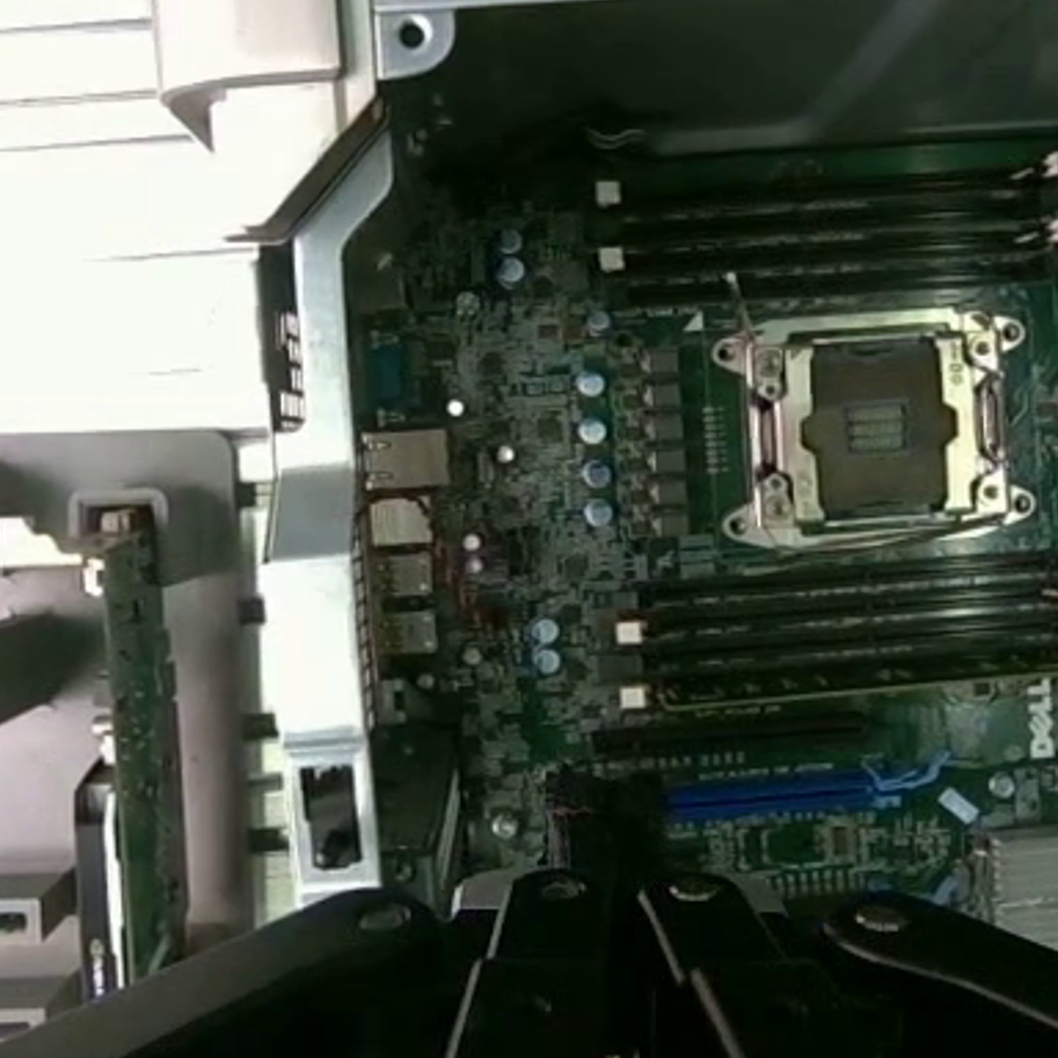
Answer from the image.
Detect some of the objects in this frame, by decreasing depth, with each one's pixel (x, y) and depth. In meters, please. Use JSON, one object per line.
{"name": "blue plastic part", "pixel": [861, 786], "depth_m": 0.349}
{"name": "silver CPU socket", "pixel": [872, 428], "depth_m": 0.348}
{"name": "blue plastic part", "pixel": [387, 365], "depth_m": 0.339}

